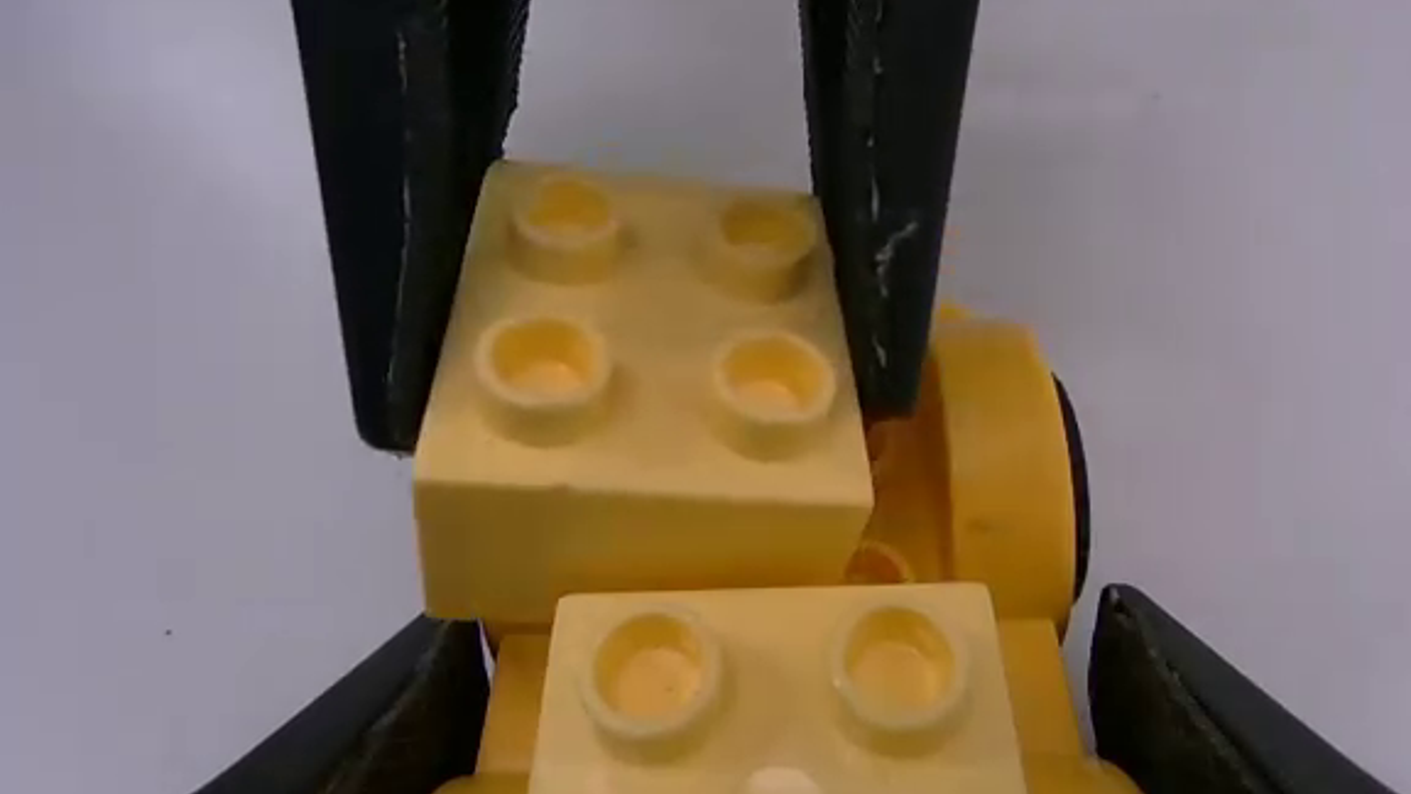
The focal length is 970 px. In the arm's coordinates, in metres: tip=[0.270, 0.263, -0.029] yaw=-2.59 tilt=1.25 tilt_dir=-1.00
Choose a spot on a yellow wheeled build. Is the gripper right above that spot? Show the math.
Yellow wheeled build: at (1010, 459)
Where the gripper would land: (793, 648)
Offset right in the picture ≈ 0.021 m
Offset up in the picture ≈ 0.009 m
Picture right, in the arm's axes = (cos(yaw), sin(yaw)) = (cos(-2.59), sin(-2.59)) = (-0.852, -0.524)
Picture up, in the arm's axes = (-sin(yaw), cos(yaw)) = (0.524, -0.852)
Move = offset right × picture right + offset up × picture up = 0.021 × (-0.852, -0.524) + 0.009 × (0.524, -0.852) = (-0.013, -0.019) m
Target = tip + move = (0.270, 0.263) + (-0.013, -0.019) = (0.257, 0.244) m
Distance to move = √((-0.013)² + (-0.019)²) = 0.023 m
Lined up (within 0.02 m)? 0.023 ≥ 0.02, so no
